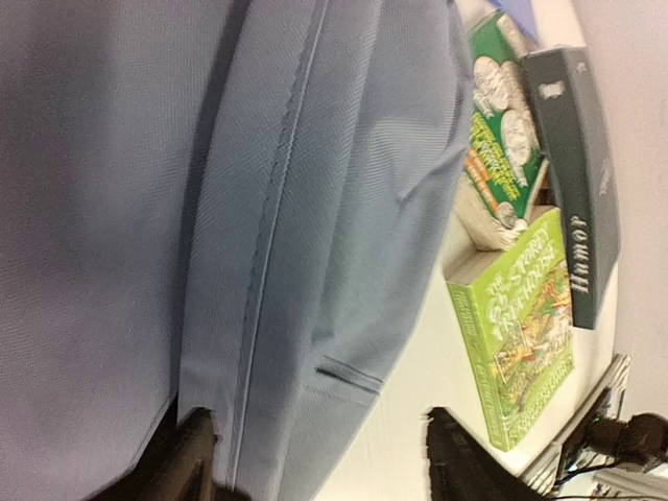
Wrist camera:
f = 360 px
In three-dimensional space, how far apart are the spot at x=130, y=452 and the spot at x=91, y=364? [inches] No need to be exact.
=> ~2 in
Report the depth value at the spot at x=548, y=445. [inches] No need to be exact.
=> ~14 in
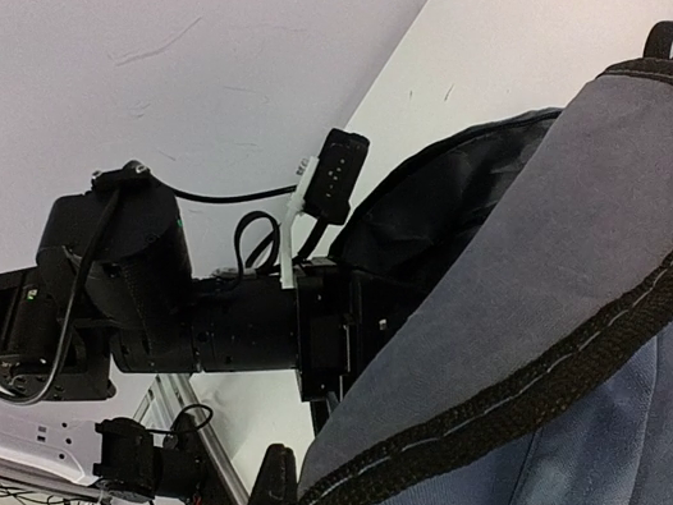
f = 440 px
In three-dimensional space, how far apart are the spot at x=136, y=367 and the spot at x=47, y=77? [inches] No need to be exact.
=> ~15 in
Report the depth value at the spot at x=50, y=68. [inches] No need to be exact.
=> ~16 in
